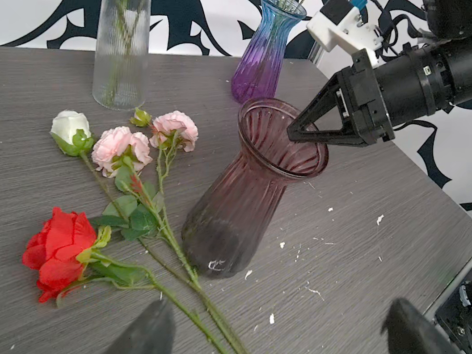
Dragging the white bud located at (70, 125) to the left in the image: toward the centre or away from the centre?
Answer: Away from the centre.
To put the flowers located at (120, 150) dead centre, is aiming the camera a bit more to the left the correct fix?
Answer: Yes.
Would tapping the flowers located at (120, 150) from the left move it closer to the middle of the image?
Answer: Yes.
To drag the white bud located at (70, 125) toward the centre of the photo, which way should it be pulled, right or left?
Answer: Right.
